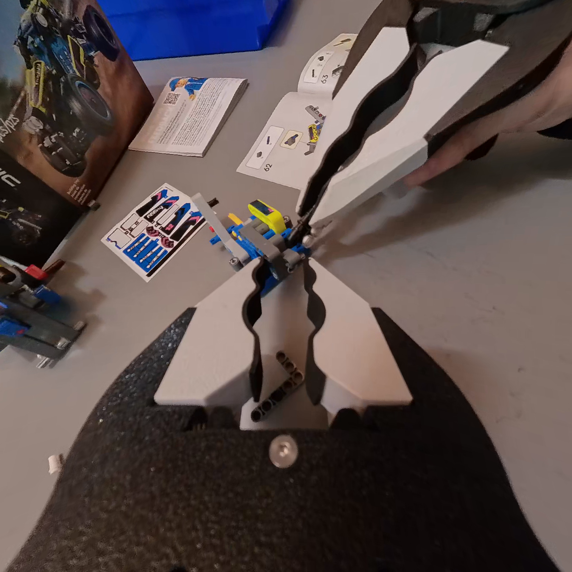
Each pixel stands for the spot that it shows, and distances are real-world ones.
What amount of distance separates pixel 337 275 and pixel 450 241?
8.4cm

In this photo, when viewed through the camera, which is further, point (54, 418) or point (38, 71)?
point (38, 71)

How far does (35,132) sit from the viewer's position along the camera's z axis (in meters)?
0.20

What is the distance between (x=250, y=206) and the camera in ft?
0.52

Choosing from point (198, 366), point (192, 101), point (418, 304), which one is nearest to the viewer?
point (198, 366)

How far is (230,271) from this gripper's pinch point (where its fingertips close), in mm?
59

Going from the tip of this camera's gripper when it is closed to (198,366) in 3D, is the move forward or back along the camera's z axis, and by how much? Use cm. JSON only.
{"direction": "back", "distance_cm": 8.1}

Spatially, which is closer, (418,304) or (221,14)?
(418,304)

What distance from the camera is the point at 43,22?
0.20m

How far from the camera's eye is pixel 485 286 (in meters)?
0.16

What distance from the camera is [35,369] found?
181 millimetres

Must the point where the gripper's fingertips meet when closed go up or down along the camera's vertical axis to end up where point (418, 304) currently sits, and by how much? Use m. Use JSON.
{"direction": "down", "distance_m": 0.027}

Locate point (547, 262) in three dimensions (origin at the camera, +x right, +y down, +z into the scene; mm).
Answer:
(170, -15, 156)

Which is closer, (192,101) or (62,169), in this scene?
(62,169)

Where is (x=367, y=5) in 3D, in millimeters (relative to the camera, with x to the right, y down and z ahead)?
(116, -399, 341)

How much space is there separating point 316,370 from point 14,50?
1.037 feet

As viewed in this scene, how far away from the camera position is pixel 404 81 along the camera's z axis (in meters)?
0.12

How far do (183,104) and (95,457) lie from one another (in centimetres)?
36.2

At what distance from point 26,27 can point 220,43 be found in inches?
9.15

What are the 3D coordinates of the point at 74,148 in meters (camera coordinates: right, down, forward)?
(-0.201, -0.130, 0.227)

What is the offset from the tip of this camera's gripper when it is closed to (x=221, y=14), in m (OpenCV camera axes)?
(-0.082, -0.332, 0.153)

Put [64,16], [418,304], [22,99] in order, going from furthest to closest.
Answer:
[64,16] → [22,99] → [418,304]

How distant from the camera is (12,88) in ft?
0.60

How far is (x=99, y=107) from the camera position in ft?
0.81

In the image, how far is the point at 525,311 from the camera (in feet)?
0.48

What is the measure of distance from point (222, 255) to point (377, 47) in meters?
0.16
